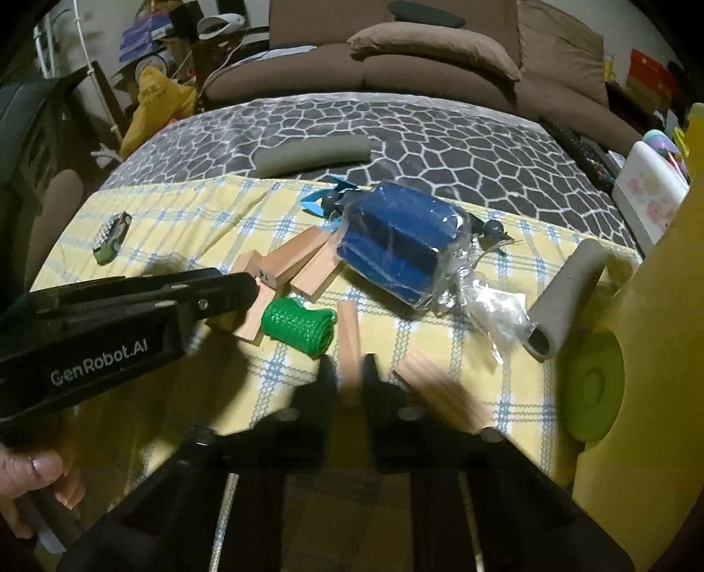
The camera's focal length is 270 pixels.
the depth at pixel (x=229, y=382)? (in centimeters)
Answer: 12.6
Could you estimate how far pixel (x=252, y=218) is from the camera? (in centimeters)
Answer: 18.6
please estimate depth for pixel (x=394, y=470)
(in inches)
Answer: 2.4
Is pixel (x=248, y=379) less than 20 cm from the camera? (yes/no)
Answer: Yes
